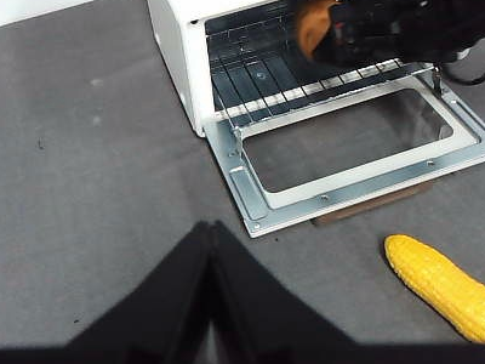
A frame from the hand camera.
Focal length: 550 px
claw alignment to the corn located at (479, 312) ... 9.1 in right and 9.6 in down
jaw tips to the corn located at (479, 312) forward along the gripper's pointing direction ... 11.2 in
